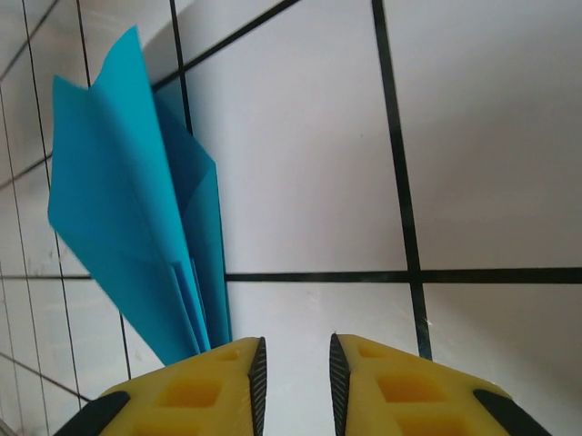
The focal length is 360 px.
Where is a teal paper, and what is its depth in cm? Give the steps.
Location: (128, 202)
Edges: (71, 248), (214, 165)
Size in pixels = sqrt((214 - 71)^2 + (248 - 165)^2) = 165 px
Real size: about 7.3 cm
Distance from the camera = focal length * real size / size in pixels = 360 * 7.3 / 165 = 15.9 cm
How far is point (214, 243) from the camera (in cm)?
16.4
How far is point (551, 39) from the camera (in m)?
0.083
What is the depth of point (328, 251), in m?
0.128
